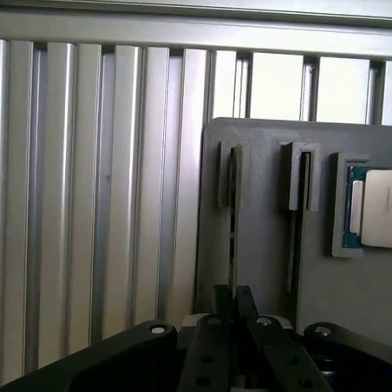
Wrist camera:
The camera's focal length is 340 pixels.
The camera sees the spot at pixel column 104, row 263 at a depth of 20.9 centimeters.
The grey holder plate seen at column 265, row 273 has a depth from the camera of 19.8 centimeters.
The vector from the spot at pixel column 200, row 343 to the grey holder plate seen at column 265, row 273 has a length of 11.0 centimeters.
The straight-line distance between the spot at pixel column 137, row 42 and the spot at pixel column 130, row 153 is 6.5 centimeters.
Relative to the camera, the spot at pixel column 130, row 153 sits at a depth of 20.4 centimeters.
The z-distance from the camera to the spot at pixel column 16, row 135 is 20.5 centimeters.
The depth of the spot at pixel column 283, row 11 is 19.8 centimeters.
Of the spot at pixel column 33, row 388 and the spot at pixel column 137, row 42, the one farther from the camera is the spot at pixel column 137, row 42.
